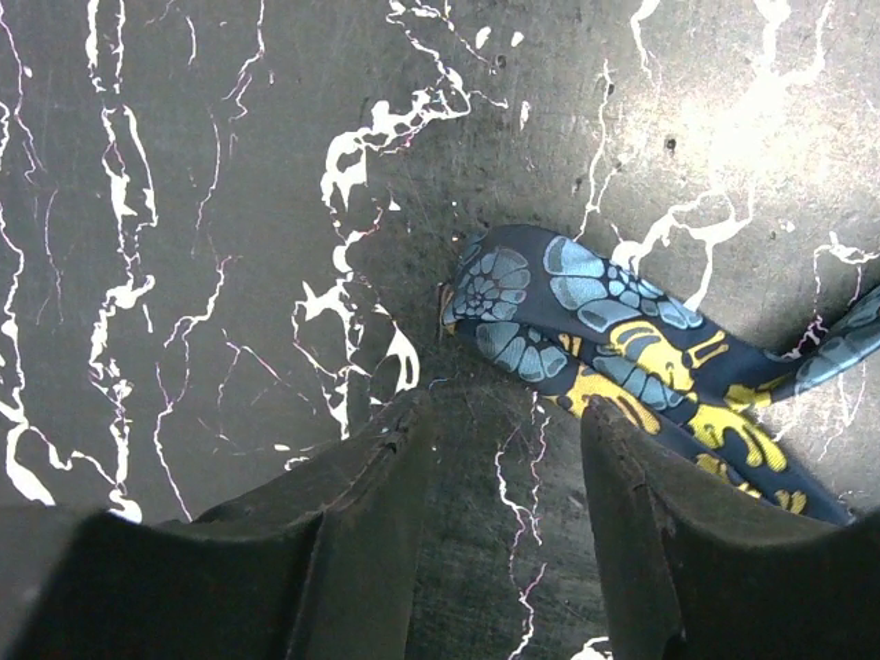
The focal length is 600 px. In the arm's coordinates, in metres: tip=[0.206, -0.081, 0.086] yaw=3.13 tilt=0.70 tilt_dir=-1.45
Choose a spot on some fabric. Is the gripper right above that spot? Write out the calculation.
Fabric: at (561, 316)
Where the gripper would land: (526, 352)
Gap right in the picture ≈ 0.013 m
Gap up in the picture ≈ 0.015 m
Picture right, in the arm's axes = (cos(yaw), sin(yaw)) = (cos(3.13), sin(3.13)) = (-1.000, 0.012)
Picture up, in the arm's axes = (-sin(yaw), cos(yaw)) = (-0.012, -1.000)
Move = gap right × picture right + gap up × picture up = 0.013 × (-1.000, 0.012) + 0.015 × (-0.012, -1.000) = (-0.013, -0.015) m
Goal = tip + move = (0.206, -0.081) + (-0.013, -0.015) = (0.193, -0.096) m
Distance to move = √((-0.013)² + (-0.015)²) = 0.01985 m
Lined up (within 0.02 m)? 0.01985 < 0.02, so yes
